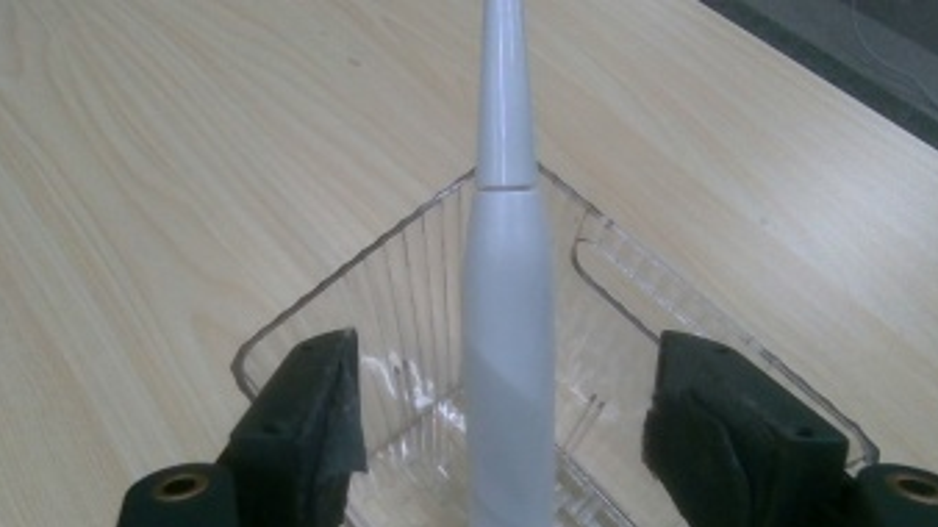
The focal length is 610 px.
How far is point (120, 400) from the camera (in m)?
0.244
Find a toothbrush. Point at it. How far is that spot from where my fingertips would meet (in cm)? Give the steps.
Where the fingertips would meet: pixel (499, 367), depth ~ 11.2 cm
Toothbrush: pixel (506, 337), depth ~ 14.7 cm
Forward = object depth - fingertip depth = 14.7 - 11.2 = 3.5 cm
Right of the fingertips ~ 0.5 cm
Down from the fingertips ~ -0.5 cm
Distance = sqrt(forward**2 + right**2 + down**2) = sqrt(3.5**2 + 0.5**2 + (-0.5)**2) = 3.6 cm
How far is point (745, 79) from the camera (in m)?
0.341
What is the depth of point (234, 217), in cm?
28.8
